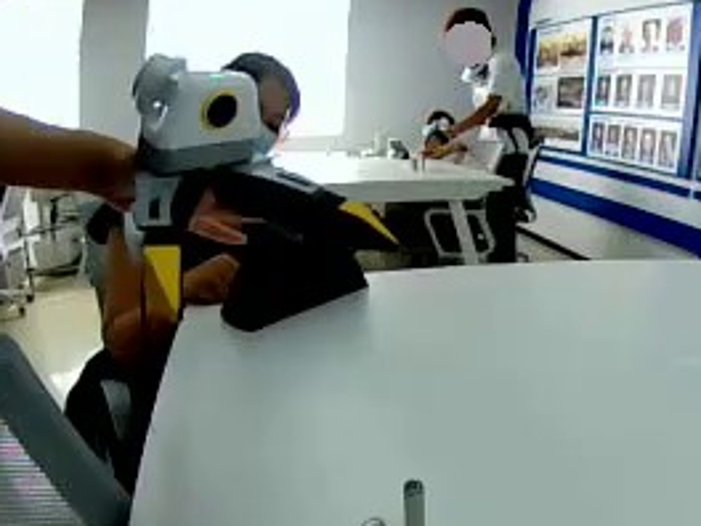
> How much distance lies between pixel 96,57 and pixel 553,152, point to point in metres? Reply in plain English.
Looks like 3.81 metres.
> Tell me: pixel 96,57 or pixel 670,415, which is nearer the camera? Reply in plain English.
That would be pixel 670,415.
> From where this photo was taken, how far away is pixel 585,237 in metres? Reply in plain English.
Close to 3.74 metres.
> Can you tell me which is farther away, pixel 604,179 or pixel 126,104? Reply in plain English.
That's pixel 126,104.
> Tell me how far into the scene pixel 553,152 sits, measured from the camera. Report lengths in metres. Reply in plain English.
Its depth is about 4.12 metres.
